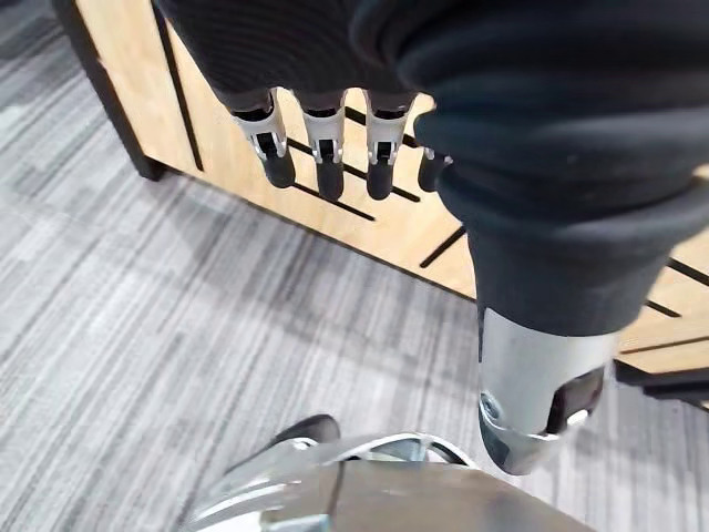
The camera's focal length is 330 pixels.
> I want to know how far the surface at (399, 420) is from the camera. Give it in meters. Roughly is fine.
0.54
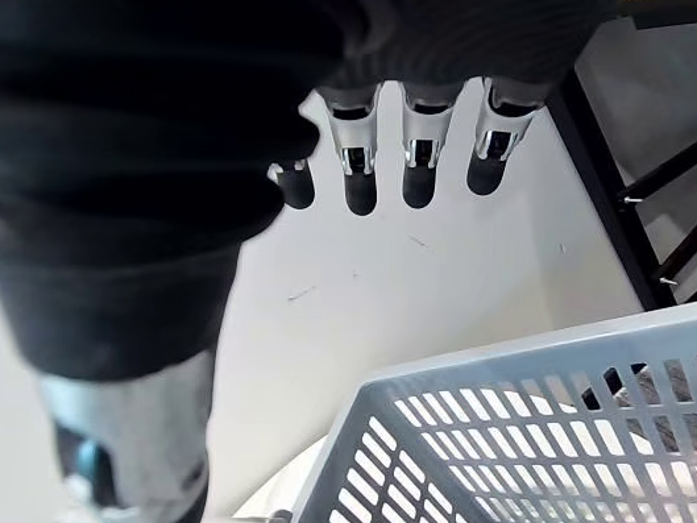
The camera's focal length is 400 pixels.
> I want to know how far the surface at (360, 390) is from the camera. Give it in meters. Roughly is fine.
0.32
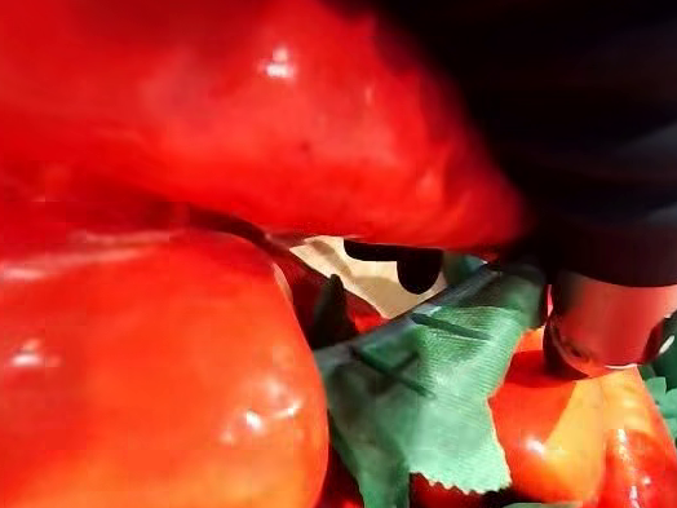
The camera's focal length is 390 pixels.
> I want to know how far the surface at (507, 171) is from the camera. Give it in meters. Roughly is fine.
0.07
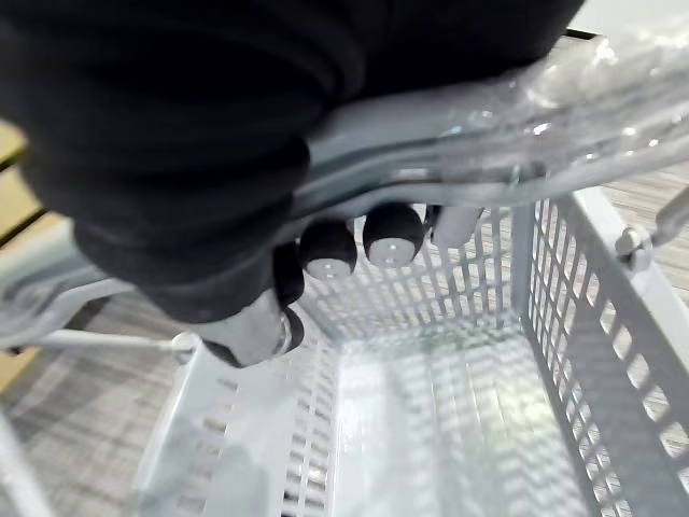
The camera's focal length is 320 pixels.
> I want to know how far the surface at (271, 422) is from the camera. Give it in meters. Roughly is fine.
0.28
